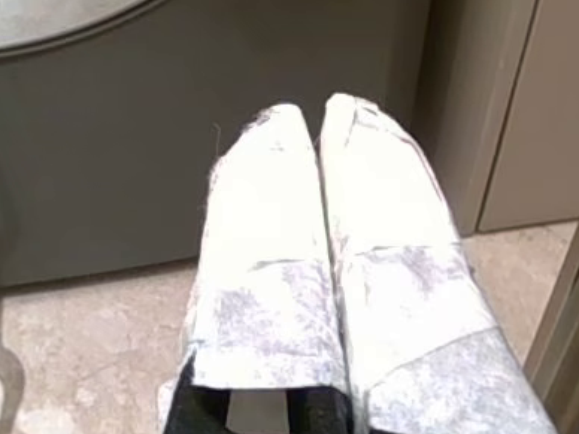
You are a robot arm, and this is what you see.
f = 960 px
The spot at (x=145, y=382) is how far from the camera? 83.1 centimetres
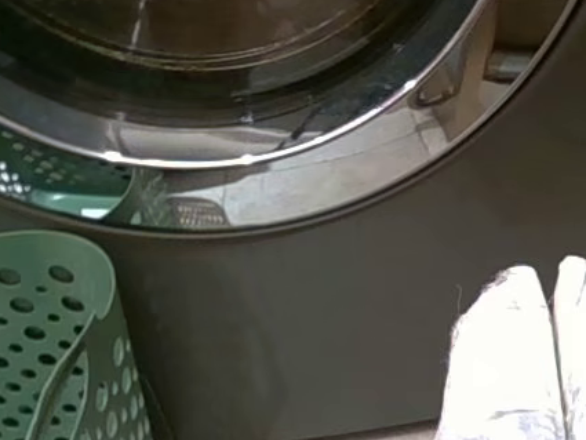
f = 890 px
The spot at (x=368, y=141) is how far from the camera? 62.7 centimetres
